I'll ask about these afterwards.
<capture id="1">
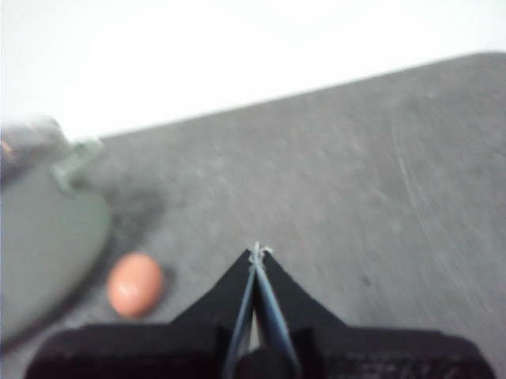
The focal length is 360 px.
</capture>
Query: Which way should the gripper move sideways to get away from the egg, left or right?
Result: right
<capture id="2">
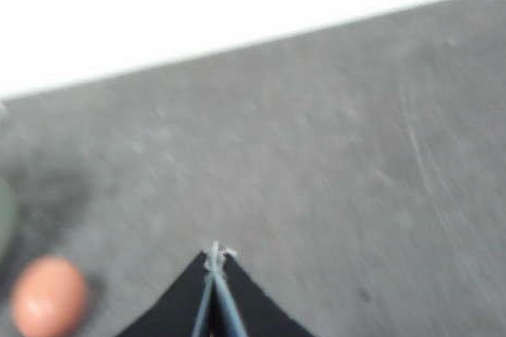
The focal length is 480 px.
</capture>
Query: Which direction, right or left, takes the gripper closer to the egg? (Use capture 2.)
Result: left
